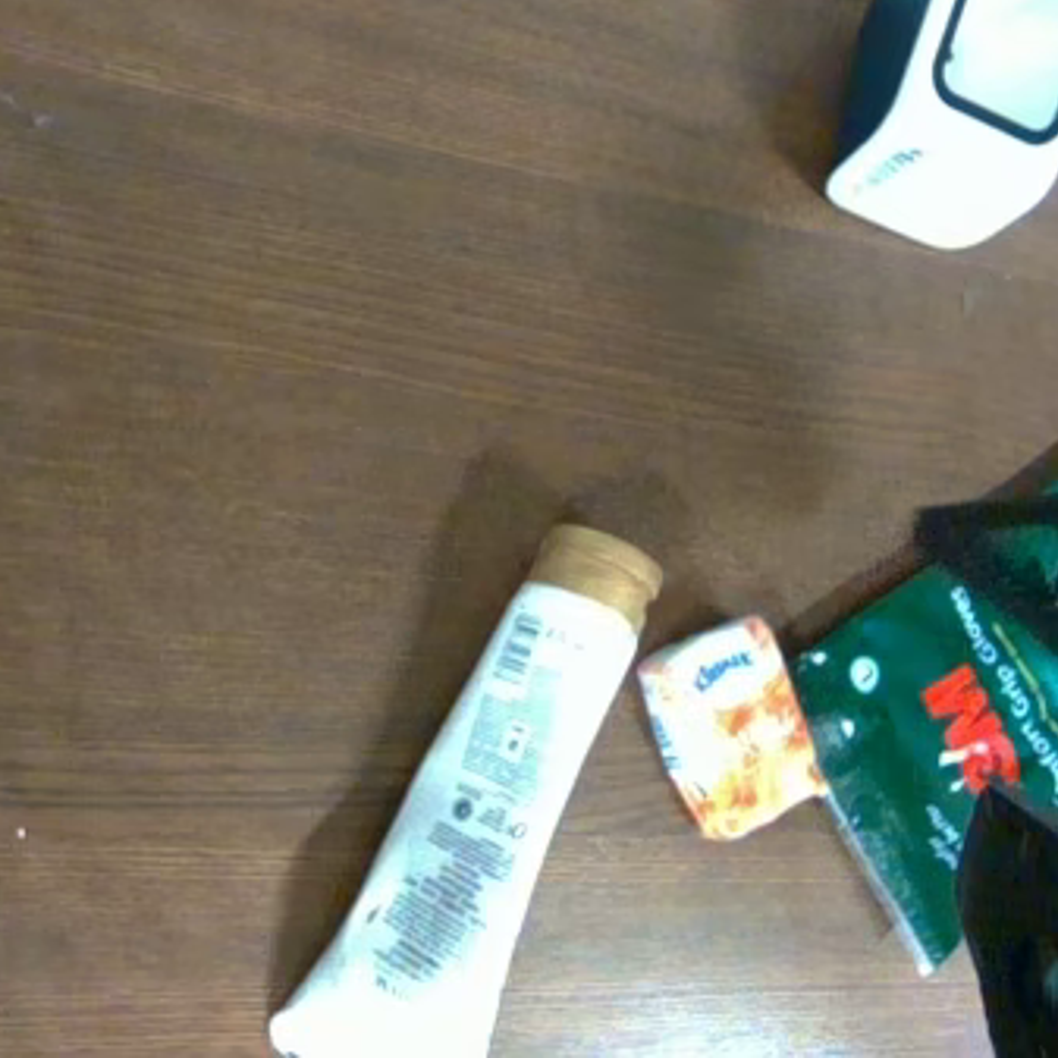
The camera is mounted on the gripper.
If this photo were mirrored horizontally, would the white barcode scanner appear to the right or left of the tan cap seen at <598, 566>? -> left
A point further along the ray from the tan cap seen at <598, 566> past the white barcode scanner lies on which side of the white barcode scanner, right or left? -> right
